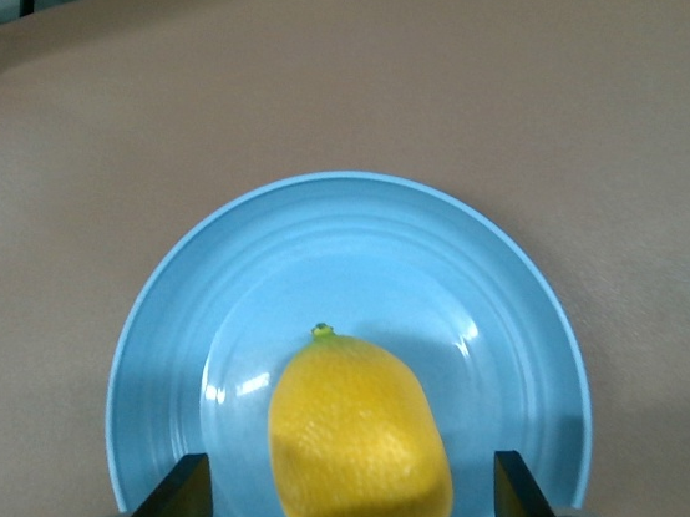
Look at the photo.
(1) To get the lemon at [361, 474] onto the blue plate at [375, 256], is the required image direction down or up?
Options: down | up
Solution: up
(2) Suppose the gripper extends 3 centimeters forward. Do the fingertips end up beyond the point level with the blue plate at [375, 256]?
Options: Yes | No
Solution: No
